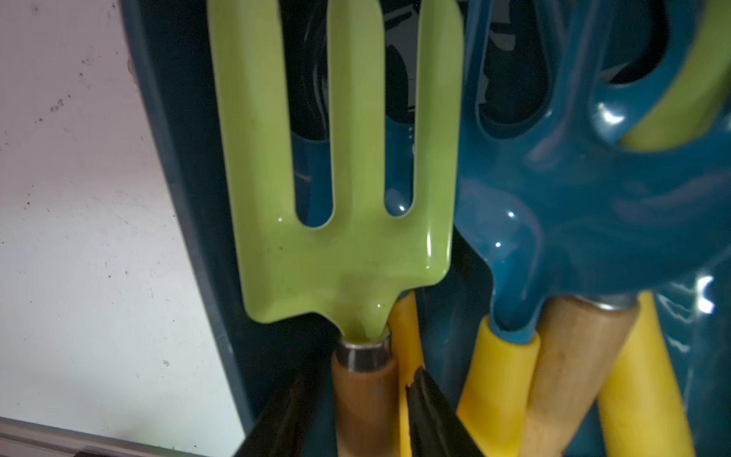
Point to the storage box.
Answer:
[195,196]

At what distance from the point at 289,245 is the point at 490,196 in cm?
6.0

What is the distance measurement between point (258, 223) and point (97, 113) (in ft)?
0.486

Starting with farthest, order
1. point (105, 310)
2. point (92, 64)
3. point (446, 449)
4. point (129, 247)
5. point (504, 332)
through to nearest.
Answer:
1. point (105, 310)
2. point (129, 247)
3. point (92, 64)
4. point (504, 332)
5. point (446, 449)

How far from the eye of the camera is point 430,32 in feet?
0.246

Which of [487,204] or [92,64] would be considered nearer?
[487,204]

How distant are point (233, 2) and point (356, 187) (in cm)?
4.8

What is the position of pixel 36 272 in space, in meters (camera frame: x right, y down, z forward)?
(-0.236, 0.029, 0.191)

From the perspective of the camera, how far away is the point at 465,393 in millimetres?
98

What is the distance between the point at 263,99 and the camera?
0.219 ft

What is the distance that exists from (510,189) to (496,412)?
0.215 feet

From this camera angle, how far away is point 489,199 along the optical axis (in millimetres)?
86

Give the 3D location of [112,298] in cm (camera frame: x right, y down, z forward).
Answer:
(-16.9, 4.4, 18.1)

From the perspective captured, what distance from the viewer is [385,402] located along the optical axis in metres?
0.087

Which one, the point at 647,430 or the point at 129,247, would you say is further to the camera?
the point at 129,247

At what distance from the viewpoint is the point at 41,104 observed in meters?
0.152

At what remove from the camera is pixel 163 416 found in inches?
7.92

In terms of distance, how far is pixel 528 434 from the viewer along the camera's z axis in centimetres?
10.1
